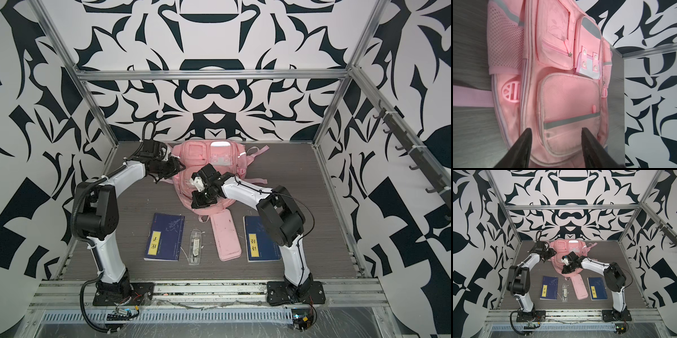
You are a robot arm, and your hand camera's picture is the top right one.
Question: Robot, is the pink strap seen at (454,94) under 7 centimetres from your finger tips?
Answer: no

